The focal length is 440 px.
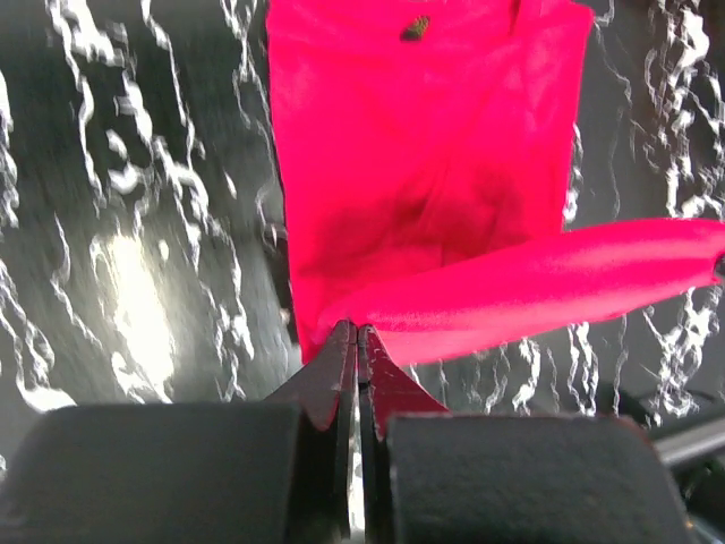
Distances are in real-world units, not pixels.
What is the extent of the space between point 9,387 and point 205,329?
12.2cm

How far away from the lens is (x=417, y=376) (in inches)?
13.70

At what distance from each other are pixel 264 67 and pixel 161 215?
0.373ft

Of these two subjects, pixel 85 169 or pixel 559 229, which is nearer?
pixel 85 169

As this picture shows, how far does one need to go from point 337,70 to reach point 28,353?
0.263 meters

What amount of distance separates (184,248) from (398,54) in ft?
0.620

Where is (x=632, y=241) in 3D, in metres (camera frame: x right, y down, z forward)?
(0.123, -0.016, 0.201)

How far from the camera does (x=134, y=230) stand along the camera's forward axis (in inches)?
10.81

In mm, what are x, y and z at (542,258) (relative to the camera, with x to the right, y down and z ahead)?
(77, -7, 191)

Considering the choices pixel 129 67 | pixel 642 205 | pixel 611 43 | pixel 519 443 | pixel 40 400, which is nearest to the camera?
pixel 519 443

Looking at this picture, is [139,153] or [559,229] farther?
[559,229]

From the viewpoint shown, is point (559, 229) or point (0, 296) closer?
point (0, 296)

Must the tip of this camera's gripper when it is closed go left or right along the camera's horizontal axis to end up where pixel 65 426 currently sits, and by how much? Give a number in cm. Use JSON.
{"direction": "left", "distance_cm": 2.1}

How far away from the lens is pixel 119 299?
0.919ft

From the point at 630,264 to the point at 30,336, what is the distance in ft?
1.112

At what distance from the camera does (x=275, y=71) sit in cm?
27.6

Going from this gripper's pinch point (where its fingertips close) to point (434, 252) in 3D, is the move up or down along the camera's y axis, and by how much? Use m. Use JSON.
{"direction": "up", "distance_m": 0.036}

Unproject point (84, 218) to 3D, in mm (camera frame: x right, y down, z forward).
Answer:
(-170, -35, 266)

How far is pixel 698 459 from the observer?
1.489 feet

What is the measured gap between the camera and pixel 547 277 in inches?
7.44

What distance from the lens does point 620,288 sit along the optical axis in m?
0.200

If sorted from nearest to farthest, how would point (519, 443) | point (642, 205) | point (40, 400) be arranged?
point (519, 443), point (40, 400), point (642, 205)

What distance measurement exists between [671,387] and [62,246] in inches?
20.71

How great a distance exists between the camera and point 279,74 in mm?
277

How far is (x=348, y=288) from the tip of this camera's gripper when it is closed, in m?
0.155

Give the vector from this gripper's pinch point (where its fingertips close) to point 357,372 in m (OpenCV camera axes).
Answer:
(0.000, 0.002, -0.049)

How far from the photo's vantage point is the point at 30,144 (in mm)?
251
